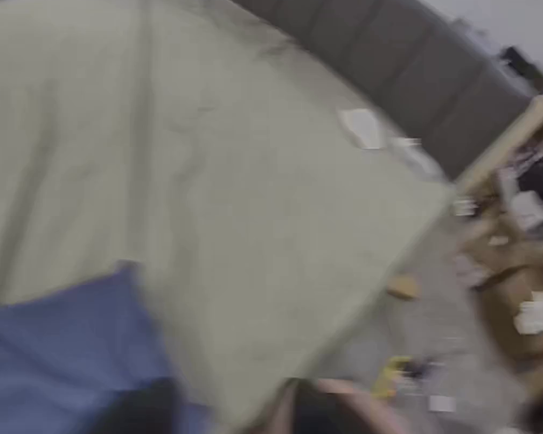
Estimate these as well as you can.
The camera sees the spot at pixel (28, 206) at a depth of 9.9 inches.
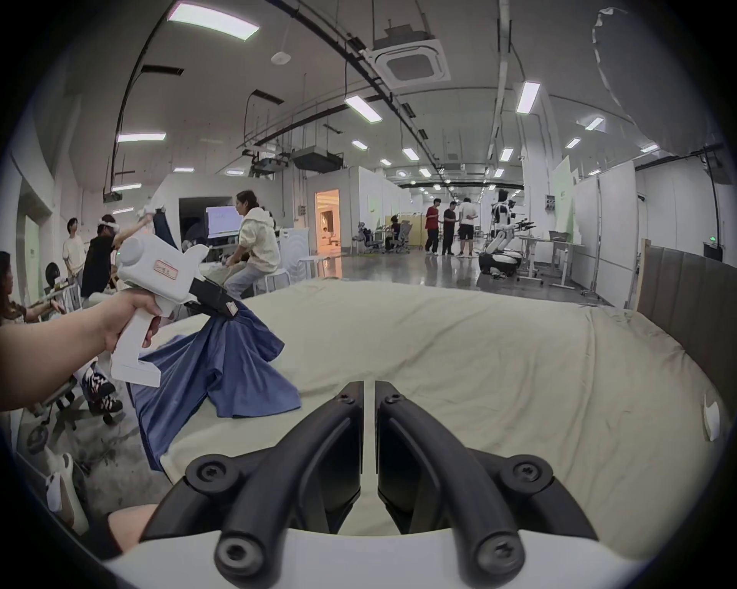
The camera sees the spot at pixel (356, 171) at a depth of 264.4 inches.
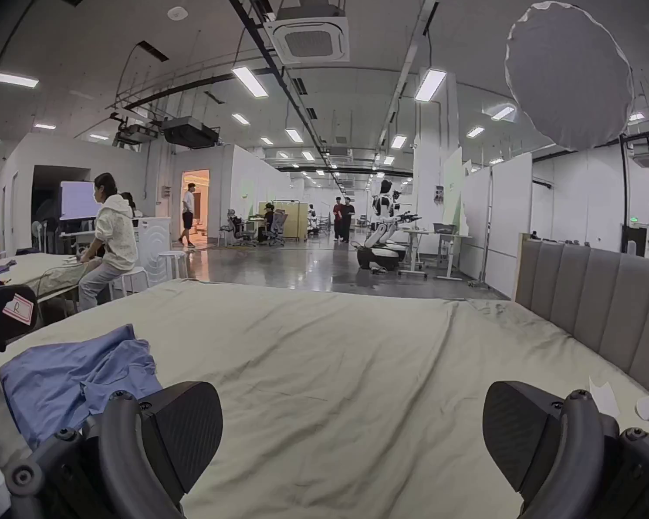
The camera sees the spot at pixel (166, 251) at a depth of 99.0 inches.
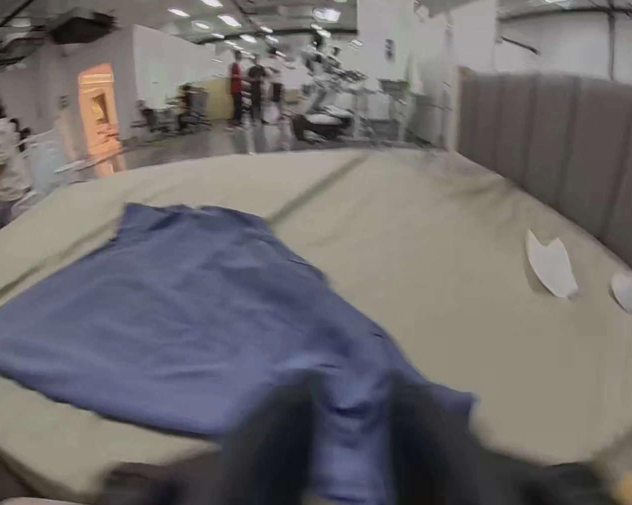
The camera sees the spot at pixel (296, 133) at a depth of 151.7 inches.
